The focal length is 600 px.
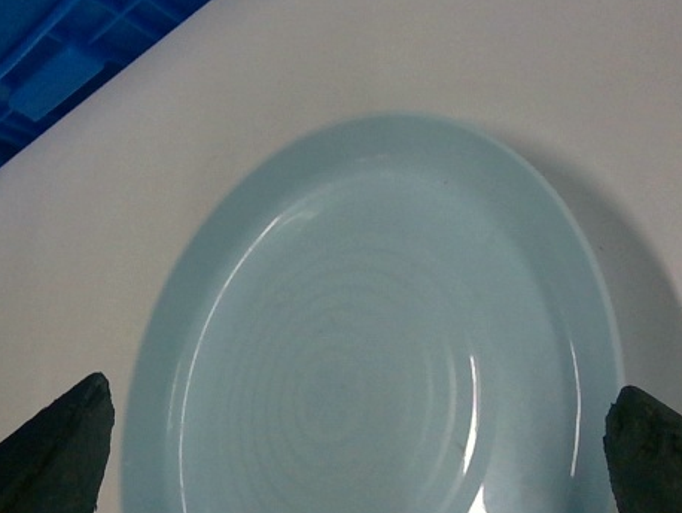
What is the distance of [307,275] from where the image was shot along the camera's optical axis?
0.221 m

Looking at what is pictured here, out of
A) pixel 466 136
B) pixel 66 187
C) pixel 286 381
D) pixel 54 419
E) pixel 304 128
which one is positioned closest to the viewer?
pixel 54 419

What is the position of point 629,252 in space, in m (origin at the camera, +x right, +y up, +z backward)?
(0.072, 0.001, -0.154)

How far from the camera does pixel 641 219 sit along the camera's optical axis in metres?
0.156

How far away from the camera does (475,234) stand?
18.1cm

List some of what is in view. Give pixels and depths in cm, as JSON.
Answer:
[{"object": "tray", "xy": [373, 369], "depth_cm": 18.8}]

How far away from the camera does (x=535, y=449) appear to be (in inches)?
5.88

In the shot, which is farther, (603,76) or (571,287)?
(603,76)

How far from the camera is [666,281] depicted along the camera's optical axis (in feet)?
0.484

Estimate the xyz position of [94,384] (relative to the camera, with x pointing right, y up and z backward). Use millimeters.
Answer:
(-38, -20, -91)

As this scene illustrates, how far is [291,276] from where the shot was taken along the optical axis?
0.225 meters

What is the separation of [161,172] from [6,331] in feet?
0.592

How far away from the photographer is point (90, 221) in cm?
36.9

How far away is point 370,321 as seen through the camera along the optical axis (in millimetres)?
195

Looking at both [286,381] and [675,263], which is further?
[286,381]

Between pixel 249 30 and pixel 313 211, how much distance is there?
14.3 cm

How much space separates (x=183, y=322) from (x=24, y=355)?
0.616 ft

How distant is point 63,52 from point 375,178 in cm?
30.2
